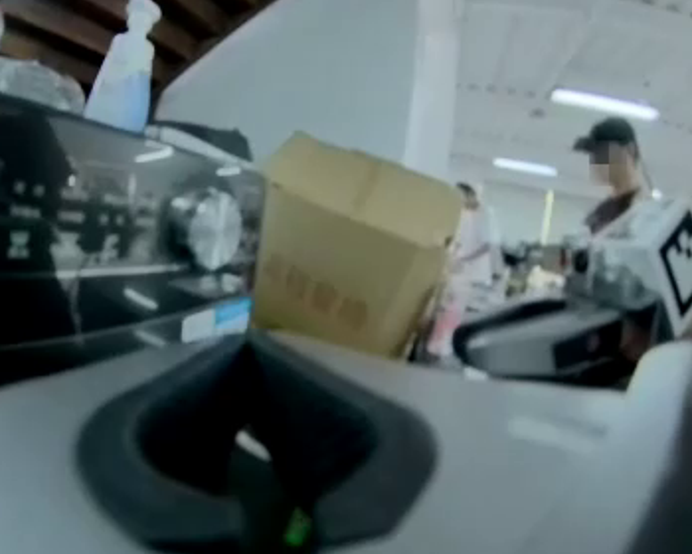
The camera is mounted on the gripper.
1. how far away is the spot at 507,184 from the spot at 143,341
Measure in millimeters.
6712 millimeters
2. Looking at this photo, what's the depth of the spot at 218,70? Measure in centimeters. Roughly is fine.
142 centimeters
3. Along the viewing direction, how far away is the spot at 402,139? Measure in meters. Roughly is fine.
1.35 meters
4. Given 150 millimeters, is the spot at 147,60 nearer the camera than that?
No
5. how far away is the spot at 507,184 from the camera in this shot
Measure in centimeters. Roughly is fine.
575 centimeters
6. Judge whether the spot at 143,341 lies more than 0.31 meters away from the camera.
No
